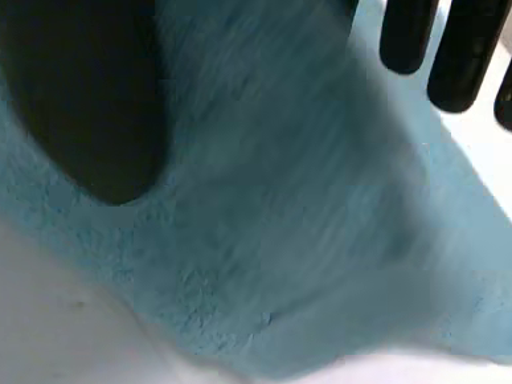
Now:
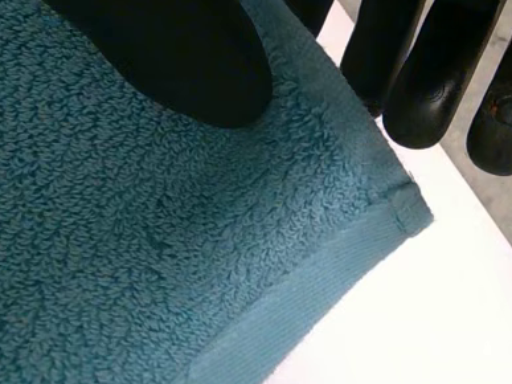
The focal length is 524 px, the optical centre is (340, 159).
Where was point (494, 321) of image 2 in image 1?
out of view
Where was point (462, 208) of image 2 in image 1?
out of view
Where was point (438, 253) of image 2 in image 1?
out of view
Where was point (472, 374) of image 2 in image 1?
out of view
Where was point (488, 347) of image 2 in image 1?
out of view
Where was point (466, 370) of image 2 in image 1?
out of view
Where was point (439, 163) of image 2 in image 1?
out of view
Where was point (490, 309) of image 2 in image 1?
out of view
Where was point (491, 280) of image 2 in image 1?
out of view
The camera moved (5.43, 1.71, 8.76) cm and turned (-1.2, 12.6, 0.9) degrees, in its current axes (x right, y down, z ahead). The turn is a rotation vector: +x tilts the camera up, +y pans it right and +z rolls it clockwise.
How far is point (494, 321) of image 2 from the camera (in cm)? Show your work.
In image 1: out of view, so can't triangulate
Depth by eye ≈ 41.3 cm
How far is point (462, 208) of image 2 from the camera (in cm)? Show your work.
In image 1: out of view, so can't triangulate
Depth by eye ≈ 50.2 cm
